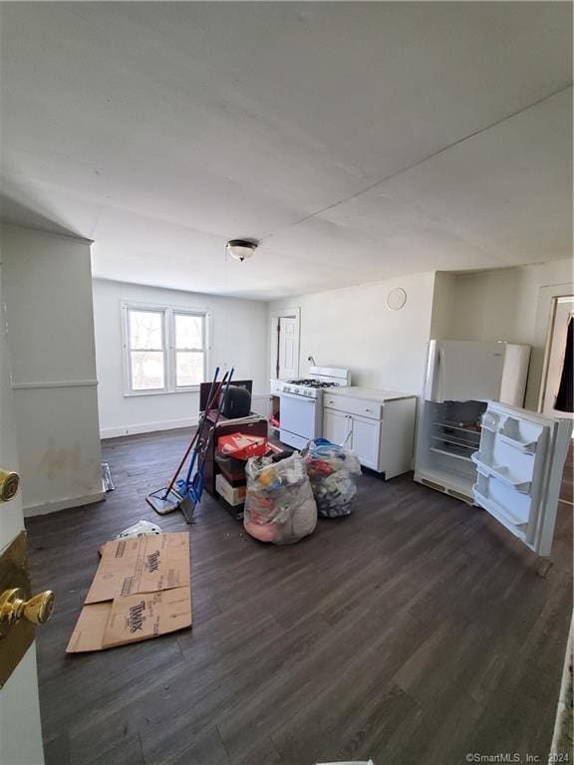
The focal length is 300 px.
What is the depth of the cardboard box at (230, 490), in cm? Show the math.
Endpoints: (215, 484), (244, 499)
Real span ≈ 28.0 cm
Span in the image = √((244 − 215)² + (499 − 484)²) = 33 px
Depth = focal length × real span ÷ span in the image = 300 × 28.0 ÷ 33 = 254.5 cm
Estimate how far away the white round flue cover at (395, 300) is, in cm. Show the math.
Endpoints: (396, 287), (396, 311)
Real span ≈ 28.0 cm
Span in the image = 311 − 287 = 24 px
Depth = focal length × real span ÷ span in the image = 300 × 28.0 ÷ 24 = 350.0 cm
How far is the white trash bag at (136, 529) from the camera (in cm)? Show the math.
Endpoints: (116, 536), (161, 529)
Real span ≈ 34.1 cm
Span in the image = √((161 − 116)² + (536 − 529)²) = 46 px
Depth = focal length × real span ÷ span in the image = 300 × 34.1 ÷ 46 = 222.4 cm
